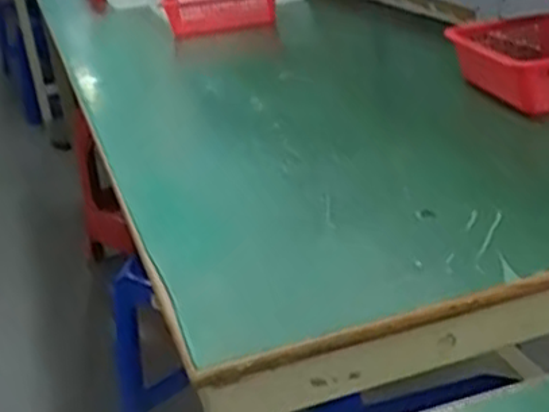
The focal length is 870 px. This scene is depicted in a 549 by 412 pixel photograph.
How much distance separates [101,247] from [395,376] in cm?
144.8

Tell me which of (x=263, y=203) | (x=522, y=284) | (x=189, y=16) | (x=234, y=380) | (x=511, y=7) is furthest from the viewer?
(x=189, y=16)

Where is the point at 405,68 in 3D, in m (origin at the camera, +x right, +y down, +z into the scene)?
(0.226, -0.238, 1.488)

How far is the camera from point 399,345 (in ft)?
1.816

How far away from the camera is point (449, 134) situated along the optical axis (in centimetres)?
86.9

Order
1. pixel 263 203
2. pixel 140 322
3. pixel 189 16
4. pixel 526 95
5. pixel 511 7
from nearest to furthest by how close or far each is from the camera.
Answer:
1. pixel 263 203
2. pixel 526 95
3. pixel 511 7
4. pixel 140 322
5. pixel 189 16

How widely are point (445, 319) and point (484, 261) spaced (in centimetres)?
7.0

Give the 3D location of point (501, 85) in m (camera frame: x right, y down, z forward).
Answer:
(0.246, -0.130, 0.929)

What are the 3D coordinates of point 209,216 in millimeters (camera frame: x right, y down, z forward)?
(-55, 9, 734)

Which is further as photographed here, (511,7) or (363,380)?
(511,7)

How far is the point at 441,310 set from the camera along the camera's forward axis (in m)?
0.550

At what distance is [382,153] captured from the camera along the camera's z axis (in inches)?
30.91

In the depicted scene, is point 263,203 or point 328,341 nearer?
point 328,341

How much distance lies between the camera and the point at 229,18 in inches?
62.97

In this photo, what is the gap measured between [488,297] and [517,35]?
59.9 centimetres

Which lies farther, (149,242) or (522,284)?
(149,242)

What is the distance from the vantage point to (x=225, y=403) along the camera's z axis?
0.524 meters

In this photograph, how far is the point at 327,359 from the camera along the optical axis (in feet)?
1.752

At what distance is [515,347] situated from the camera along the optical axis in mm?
594

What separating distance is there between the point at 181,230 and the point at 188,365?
18.3cm

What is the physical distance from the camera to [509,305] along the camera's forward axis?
572 mm

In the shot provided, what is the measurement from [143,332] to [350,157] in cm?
71.8

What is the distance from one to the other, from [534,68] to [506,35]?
0.231 metres
